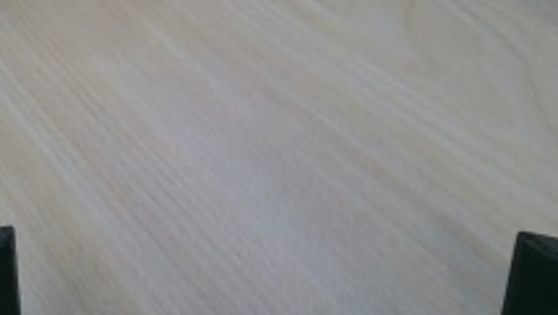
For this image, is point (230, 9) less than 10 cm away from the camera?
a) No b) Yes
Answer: a)
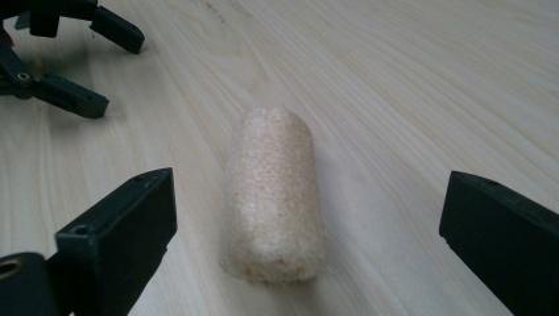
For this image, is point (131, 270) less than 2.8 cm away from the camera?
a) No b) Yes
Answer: a)
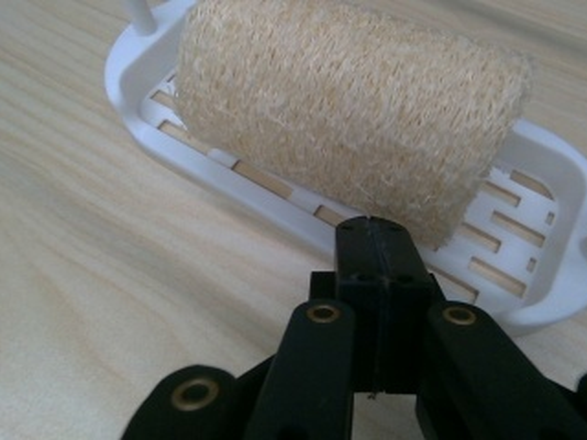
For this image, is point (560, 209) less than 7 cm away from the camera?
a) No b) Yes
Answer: a)
